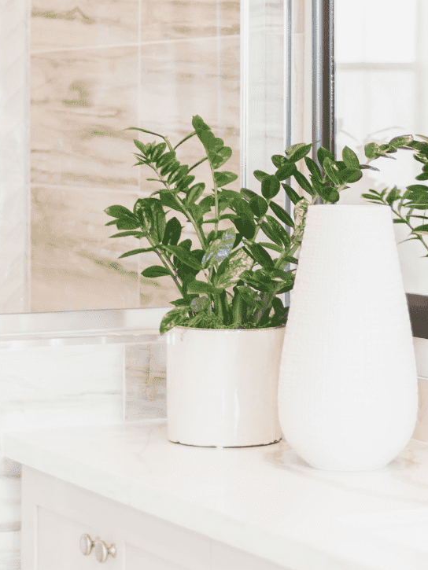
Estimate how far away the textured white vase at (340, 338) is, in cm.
168.4
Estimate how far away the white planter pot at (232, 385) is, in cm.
184.8
